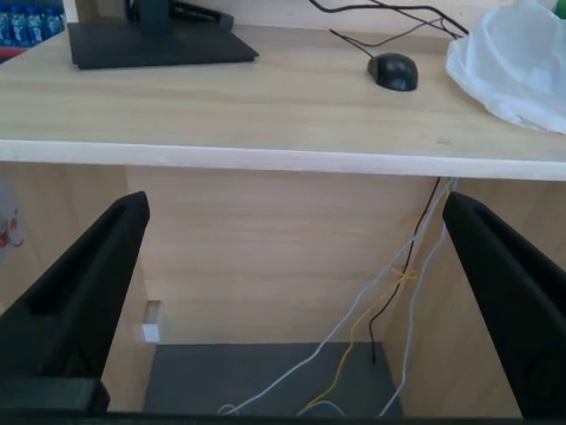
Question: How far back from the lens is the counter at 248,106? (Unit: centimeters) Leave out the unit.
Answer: 38.0

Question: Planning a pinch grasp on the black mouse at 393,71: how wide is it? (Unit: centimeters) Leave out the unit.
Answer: 6.0

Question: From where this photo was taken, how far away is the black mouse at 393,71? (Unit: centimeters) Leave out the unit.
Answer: 45.7

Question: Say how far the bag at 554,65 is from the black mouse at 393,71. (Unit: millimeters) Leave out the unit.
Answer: 160

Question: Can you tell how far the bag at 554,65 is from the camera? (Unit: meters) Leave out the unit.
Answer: 0.363

